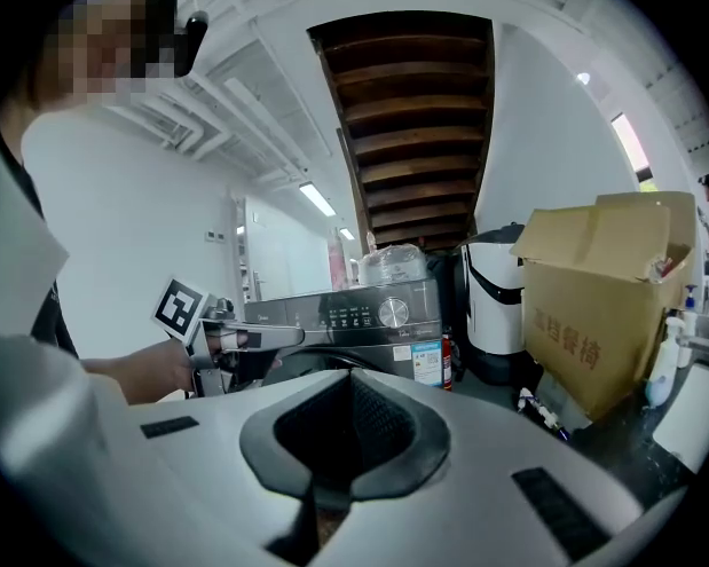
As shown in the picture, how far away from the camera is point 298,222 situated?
2888 millimetres

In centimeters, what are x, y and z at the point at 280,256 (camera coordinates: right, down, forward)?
(-102.0, -37.8, 224.8)

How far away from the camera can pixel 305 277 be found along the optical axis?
294.3cm

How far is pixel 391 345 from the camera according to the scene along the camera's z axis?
369 millimetres

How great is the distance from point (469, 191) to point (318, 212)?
110.38 inches

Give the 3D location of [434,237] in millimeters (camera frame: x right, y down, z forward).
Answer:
(1051, -602, 2117)

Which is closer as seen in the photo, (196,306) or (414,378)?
(196,306)

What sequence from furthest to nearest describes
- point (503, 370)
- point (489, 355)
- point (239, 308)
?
point (239, 308), point (489, 355), point (503, 370)

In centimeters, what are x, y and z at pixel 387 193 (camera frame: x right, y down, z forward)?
(33.4, -91.1, 161.3)

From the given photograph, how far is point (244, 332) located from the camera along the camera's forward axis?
0.180 meters

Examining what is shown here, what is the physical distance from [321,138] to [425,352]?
196.0 cm

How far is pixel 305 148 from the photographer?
1687 mm

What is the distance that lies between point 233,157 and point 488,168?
8.692ft

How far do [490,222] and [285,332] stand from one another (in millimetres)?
2136

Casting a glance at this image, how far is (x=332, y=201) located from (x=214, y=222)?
221.6 cm

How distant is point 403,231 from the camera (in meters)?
2.029

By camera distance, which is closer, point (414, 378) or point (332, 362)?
point (414, 378)

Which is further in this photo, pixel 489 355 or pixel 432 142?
pixel 432 142

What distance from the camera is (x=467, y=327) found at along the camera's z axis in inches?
47.02

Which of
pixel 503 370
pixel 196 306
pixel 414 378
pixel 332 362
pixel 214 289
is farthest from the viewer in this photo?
pixel 214 289

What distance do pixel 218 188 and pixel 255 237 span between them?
2.163 feet

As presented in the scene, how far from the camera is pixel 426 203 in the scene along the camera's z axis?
1740mm

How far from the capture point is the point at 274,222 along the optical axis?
216.0cm
